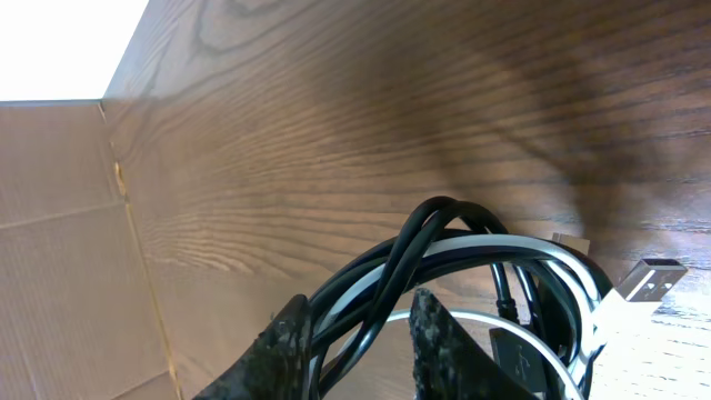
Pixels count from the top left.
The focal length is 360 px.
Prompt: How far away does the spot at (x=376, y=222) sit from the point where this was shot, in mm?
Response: 243 mm

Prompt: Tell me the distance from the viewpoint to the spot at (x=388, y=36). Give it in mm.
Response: 203 mm

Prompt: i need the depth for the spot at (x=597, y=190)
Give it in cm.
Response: 14.7 cm

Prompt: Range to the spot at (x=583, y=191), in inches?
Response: 5.9 in

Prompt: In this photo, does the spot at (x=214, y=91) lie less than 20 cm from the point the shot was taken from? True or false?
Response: false

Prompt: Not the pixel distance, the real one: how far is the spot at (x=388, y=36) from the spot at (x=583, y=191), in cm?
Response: 12.9 cm

